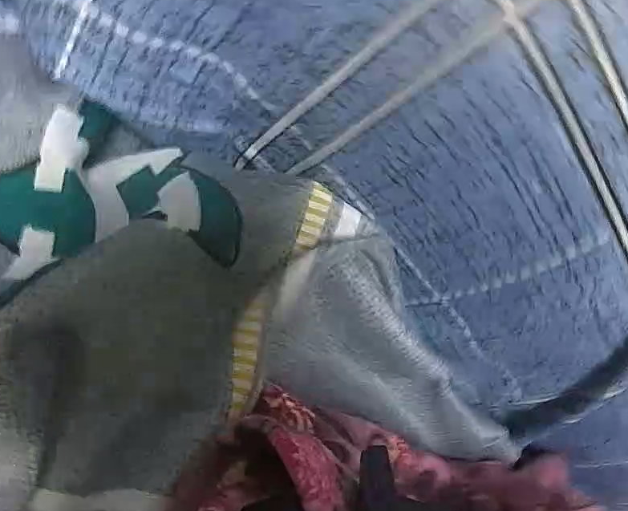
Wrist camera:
The range from the camera to pixel (505, 401) is 16 cm.
Pixel (406, 26) sits 9 cm from the camera.
The Euclidean distance from pixel (62, 50) to pixel (406, 26) measures 9 cm.
As far as I can tell, pixel (415, 27) is 9 cm from the camera.
In camera coordinates, pixel (227, 2) has a depth of 10 cm.
Relative to the camera, pixel (62, 50) sits at a depth of 11 cm.
From the lens, pixel (331, 84) is about 11 cm away.
Pixel (408, 75) appears at a camera distance of 10 cm.
